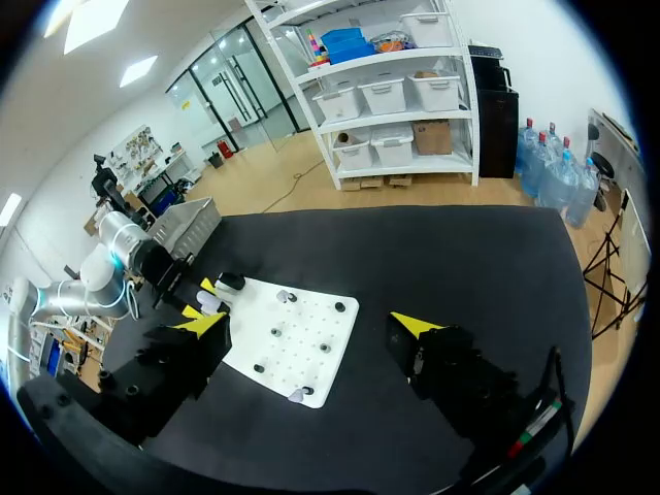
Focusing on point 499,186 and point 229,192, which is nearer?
point 499,186

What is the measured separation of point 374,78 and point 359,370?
1.65 meters

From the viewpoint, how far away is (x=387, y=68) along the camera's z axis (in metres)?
1.25

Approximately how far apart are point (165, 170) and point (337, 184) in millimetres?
3527

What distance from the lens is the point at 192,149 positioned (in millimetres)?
3993

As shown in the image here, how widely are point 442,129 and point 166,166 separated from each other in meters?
4.41

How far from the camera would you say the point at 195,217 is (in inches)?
20.75

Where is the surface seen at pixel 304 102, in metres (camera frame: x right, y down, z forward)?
(-0.084, -0.971, 1.313)

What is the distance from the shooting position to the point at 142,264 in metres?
0.28

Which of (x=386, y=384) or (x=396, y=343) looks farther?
(x=386, y=384)

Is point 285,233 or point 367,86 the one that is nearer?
point 285,233

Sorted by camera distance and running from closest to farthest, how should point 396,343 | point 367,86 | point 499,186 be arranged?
1. point 396,343
2. point 367,86
3. point 499,186

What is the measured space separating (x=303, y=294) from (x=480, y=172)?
1.71 metres

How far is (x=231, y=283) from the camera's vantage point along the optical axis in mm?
373

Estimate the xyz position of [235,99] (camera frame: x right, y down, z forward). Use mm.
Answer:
(-1489, -2598, 3198)

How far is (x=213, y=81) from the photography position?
295.3 centimetres

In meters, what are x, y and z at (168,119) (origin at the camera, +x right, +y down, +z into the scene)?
(-3.177, -2.613, 3.332)

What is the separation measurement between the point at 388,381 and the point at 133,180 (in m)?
4.64

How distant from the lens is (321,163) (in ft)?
7.67

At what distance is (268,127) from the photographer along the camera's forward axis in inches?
139.26

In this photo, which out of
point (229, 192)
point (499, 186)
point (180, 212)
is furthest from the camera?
point (229, 192)

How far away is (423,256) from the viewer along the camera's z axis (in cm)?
29.9

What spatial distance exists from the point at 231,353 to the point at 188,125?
17.218ft
